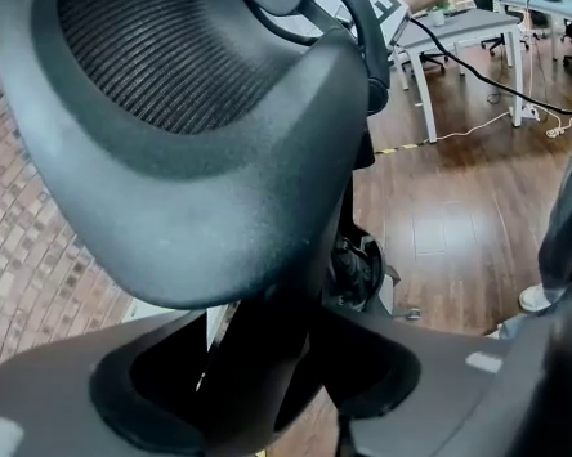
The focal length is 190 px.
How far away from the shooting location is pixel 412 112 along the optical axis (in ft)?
5.299

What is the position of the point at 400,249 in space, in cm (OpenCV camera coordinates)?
(67.4, 12.6, 108.7)

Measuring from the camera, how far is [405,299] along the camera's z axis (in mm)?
925

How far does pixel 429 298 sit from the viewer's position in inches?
33.91

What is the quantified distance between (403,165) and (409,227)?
56.1 centimetres

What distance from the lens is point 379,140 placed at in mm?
1671

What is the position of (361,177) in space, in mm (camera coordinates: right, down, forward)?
(636, -423, 1562)

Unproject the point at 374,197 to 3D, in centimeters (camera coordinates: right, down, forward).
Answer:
(65.4, -22.1, 138.4)

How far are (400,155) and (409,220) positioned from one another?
2.129 ft

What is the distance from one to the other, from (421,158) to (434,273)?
895mm

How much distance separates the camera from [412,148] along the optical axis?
4.596 feet

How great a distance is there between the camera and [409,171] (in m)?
1.318

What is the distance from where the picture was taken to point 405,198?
1229 mm

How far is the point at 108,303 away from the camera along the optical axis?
26.30 inches

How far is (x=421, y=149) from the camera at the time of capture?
1344mm
